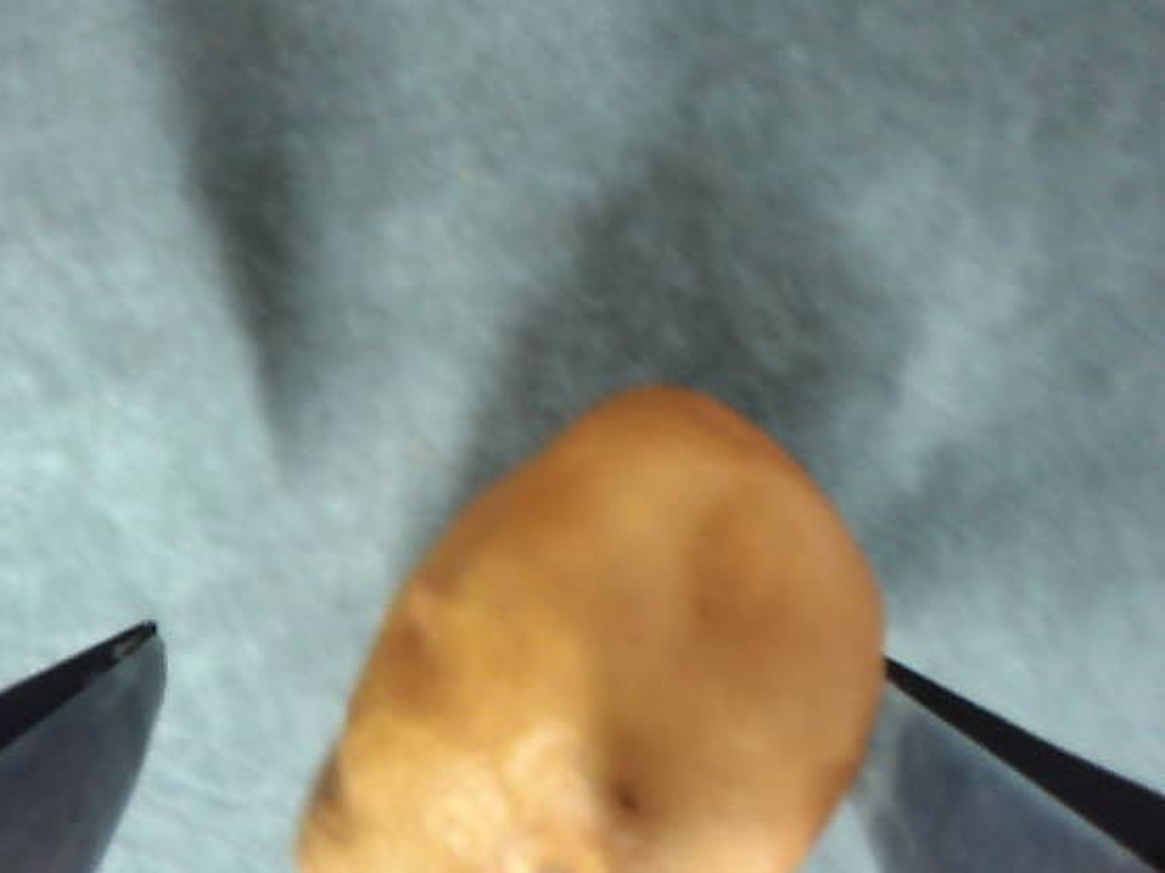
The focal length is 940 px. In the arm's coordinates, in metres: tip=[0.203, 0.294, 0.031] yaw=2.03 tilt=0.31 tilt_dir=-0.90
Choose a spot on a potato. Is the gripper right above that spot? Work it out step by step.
Potato: pixel (609, 691)
Where the gripper would land: (509, 649)
Error right in the image ≈ 0.020 m
Error up in the image ≈ 0.020 m (as if seen from straight overhead; perspective puts the point's pixel below the landing spot)
Image right, in the arm's axes = (cos(yaw), sin(yaw)) = (cos(2.03), sin(2.03)) = (-0.443, 0.896)
Image up, in the arm's axes = (-sin(yaw), cos(yaw)) = (-0.896, -0.443)
Move = error right · image right + error up · image up = 0.020 · (-0.443, 0.896) + 0.020 · (-0.896, -0.443) = (-0.027, 0.009) m
Goal = tip + move = (0.203, 0.294) + (-0.027, 0.009) = (0.176, 0.303) m
Distance to move = √((-0.027)² + 0.009²) = 0.028 m
Lined up (within 0.02 m)? 0.028 ≥ 0.02, so no
